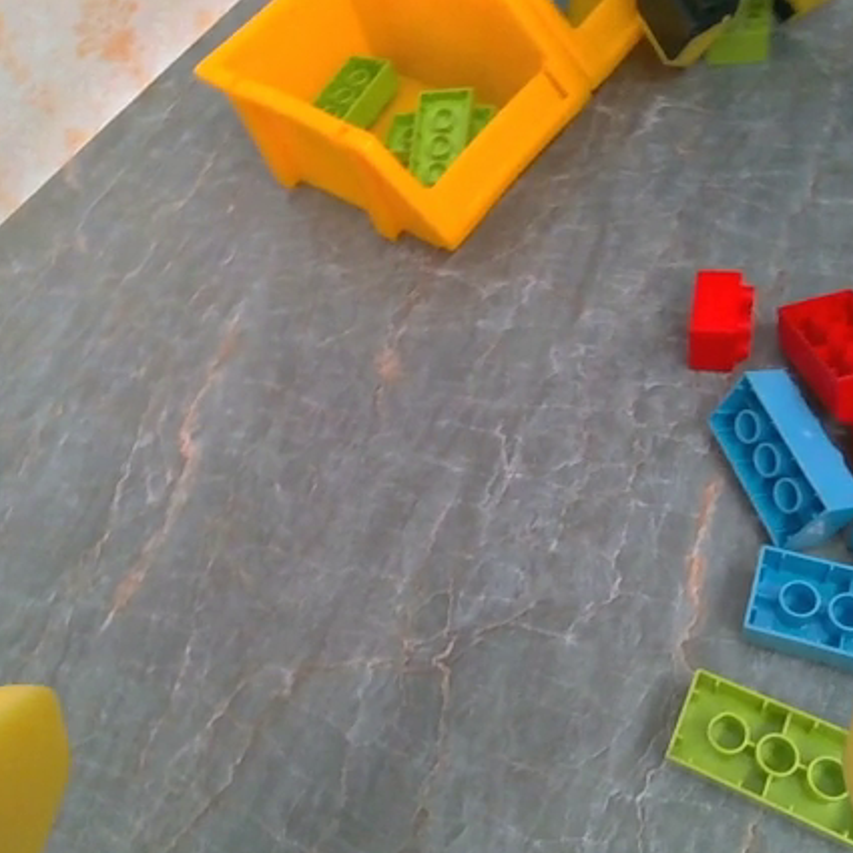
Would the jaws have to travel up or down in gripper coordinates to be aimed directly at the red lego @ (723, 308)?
Down

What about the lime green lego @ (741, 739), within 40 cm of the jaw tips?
Yes

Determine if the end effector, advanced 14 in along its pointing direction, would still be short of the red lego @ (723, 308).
No

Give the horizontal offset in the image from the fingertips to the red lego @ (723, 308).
Right 4.4 in

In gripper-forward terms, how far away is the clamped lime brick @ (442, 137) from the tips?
15.5 in

